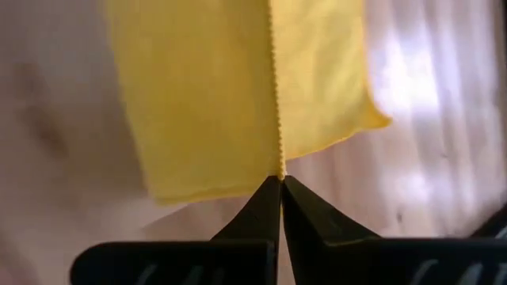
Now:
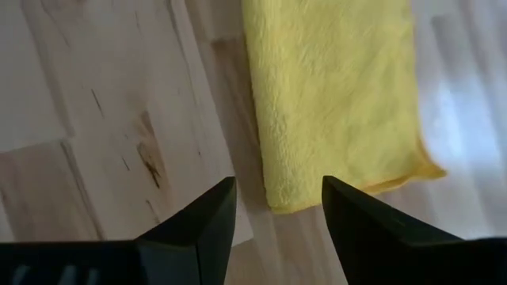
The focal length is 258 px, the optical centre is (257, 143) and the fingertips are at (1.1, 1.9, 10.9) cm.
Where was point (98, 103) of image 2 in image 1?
out of view
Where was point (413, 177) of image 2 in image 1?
[358, 129]
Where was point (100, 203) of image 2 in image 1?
out of view
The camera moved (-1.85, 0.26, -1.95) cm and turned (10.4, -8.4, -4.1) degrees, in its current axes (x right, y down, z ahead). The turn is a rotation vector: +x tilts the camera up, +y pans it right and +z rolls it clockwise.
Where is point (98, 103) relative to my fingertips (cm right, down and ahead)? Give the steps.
Same point in image 1: out of view, so can't triangulate
Depth ≈ 16.2 cm
Right of the camera = (x − centre x) × depth ÷ focal length = (98 − 257) × 16.2 ÷ 258 = -10.0 cm
Down from the camera = (y − centre y) × depth ÷ focal length = (103 − 143) × 16.2 ÷ 258 = -2.5 cm
Offset = (right, down, depth) − fingertips = (-10.0, -2.5, 16.2) − (1.1, 1.9, 10.9) = (-11.1, -4.4, 5.3) cm
Between the fingers? no
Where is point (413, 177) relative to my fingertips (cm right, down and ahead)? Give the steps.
Same point in image 1: (358, 129)
Lens distortion: small
With the camera's turn undone = (358, 129) rotated by (-10.4, 8.4, 4.1) degrees = (405, 186)
Disparity in y = 186 − 177 = 9 px, too small to triangulate
Depth ≈ 23.0 cm
Right of the camera ≈ 14.1 cm
Down from the camera ≈ 3.1 cm
Offset = (right, down, depth) − fingertips = (14.1, 3.1, 23.0) − (1.1, 1.9, 10.9) = (13.0, 1.2, 12.1) cm
Between the fingers? no
